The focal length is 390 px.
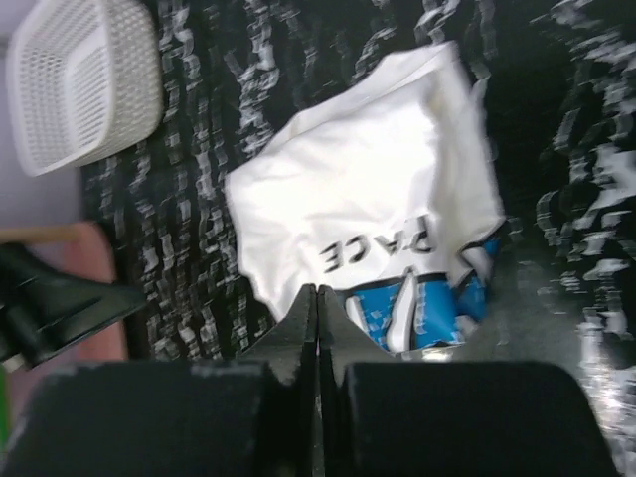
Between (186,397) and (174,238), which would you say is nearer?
(186,397)

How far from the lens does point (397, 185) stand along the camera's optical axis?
31.5 cm

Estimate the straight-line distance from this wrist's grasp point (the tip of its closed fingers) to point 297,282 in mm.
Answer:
230

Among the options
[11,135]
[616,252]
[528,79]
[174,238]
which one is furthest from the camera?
[11,135]

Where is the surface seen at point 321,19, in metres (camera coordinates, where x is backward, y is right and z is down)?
(-0.392, 0.000, -0.227)

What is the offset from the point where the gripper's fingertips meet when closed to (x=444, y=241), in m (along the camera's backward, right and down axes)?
(-0.134, 0.091, -0.020)

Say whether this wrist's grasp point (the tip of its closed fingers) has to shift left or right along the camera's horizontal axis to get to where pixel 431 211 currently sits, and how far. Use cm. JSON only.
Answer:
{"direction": "right", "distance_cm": 8.1}

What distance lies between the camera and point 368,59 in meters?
0.365

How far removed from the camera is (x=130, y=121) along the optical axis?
0.525 metres

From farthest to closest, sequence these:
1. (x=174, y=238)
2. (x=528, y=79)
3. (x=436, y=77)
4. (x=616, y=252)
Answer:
(x=174, y=238), (x=436, y=77), (x=528, y=79), (x=616, y=252)

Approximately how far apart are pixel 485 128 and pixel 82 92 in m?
0.737

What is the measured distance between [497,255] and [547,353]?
0.083 meters

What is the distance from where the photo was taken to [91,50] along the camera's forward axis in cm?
68.2

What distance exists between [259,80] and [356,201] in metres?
0.212

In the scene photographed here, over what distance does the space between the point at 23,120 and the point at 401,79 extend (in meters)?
0.703

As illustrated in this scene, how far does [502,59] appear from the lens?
297mm

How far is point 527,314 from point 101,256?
0.679 m

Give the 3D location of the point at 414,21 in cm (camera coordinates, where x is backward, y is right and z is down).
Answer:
(-33.5, 8.1, -19.2)

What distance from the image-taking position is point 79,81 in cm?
72.6

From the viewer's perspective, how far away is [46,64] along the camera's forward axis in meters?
0.702

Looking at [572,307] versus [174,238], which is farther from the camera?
[174,238]

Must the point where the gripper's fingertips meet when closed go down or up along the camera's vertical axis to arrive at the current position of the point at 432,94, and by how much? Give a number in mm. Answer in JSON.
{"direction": "up", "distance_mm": 133}

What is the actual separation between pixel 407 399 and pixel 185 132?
22.65 inches

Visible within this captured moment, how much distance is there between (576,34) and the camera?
268mm

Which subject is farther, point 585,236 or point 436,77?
point 436,77

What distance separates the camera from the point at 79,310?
12.38 inches

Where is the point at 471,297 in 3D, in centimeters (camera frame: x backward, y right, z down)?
(-28.4, 10.9, 4.0)
